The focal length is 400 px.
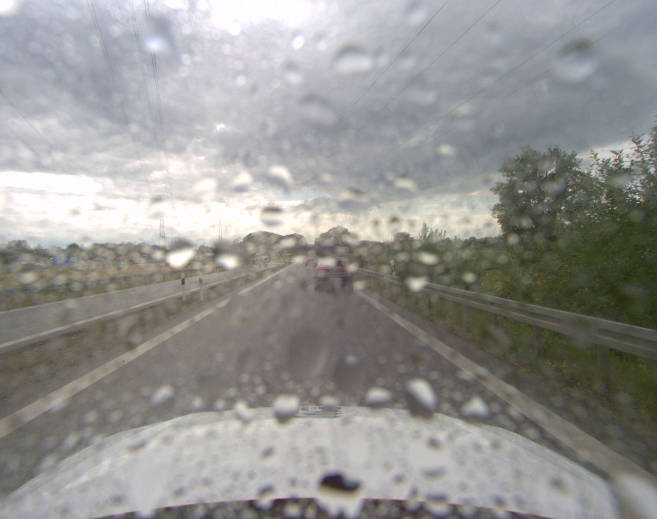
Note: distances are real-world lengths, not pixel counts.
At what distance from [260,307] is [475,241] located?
9393 mm

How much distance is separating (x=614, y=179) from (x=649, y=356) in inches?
217

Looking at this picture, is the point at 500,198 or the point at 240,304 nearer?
the point at 240,304

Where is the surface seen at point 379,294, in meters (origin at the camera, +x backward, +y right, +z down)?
(-15.95, 1.94, 1.37)

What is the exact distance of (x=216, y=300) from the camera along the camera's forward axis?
1503cm

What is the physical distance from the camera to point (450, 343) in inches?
278

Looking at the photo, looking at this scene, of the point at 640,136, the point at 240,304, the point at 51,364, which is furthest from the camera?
the point at 240,304

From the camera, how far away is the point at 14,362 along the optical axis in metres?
5.90

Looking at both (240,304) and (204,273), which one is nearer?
(240,304)

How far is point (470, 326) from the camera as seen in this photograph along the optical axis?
28.0ft

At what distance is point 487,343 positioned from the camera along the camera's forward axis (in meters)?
7.00

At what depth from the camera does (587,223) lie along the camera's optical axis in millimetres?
7984

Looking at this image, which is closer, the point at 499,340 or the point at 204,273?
the point at 499,340

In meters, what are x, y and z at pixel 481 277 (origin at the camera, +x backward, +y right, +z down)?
(-14.97, 5.48, 0.66)

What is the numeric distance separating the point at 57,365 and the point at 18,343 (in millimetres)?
2143

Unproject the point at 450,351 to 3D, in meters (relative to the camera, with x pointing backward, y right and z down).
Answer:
(-6.47, 1.89, 1.43)

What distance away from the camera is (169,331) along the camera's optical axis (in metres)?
8.23

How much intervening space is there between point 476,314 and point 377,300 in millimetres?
4663

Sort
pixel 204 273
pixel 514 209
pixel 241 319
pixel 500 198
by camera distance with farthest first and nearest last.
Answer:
1. pixel 500 198
2. pixel 514 209
3. pixel 204 273
4. pixel 241 319

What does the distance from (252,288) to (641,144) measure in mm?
16288

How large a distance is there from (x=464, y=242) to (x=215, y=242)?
10391 mm

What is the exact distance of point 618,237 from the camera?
6.95m

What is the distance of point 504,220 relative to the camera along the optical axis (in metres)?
80.2
